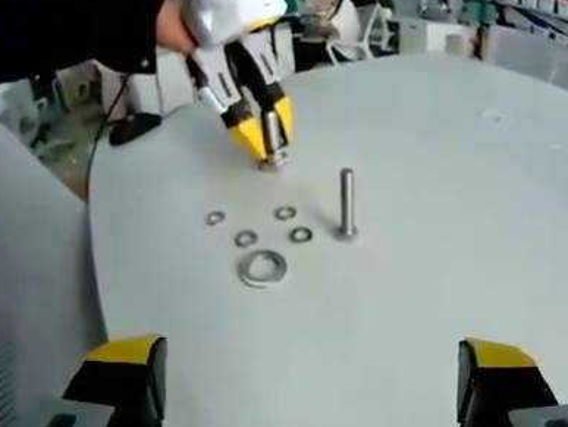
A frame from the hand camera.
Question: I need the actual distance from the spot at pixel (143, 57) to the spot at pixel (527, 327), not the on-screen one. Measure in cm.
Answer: Approx. 41.1cm.

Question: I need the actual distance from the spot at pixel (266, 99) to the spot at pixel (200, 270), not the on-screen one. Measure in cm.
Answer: Approx. 18.9cm.

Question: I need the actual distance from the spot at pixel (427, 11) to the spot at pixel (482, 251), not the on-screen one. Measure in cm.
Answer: Approx. 492.6cm.

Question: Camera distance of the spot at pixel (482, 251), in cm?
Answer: Approx. 21.0cm.

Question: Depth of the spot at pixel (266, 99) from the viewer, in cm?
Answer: Approx. 31.3cm.

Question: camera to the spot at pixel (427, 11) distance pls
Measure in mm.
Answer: Approx. 3549mm.

